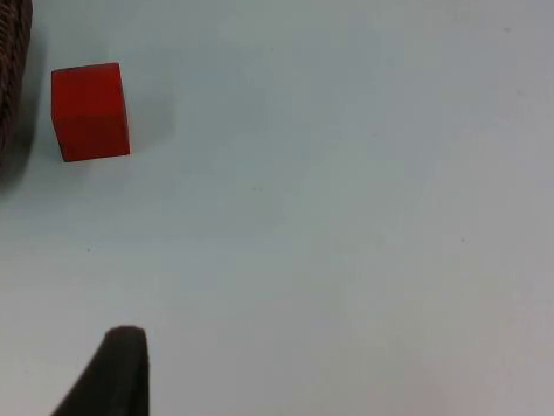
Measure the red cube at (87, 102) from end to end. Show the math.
Actual span ≈ 6.5 cm
Edge pixels: (83, 67), (94, 158)
Apparent span = √((94 − 83)² + (158 − 67)²) = 92 px
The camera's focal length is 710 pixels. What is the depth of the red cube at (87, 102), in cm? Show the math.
Depth = focal length × actual span / apparent span = 710 × 6.5 / 92 = 50.2 cm
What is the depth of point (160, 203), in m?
0.489
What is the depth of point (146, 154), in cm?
51.9
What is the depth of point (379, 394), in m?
0.396
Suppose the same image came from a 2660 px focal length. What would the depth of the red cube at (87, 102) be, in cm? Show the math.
Depth = focal length × actual span / apparent span = 2660 × 6.5 / 92 = 187.9 cm
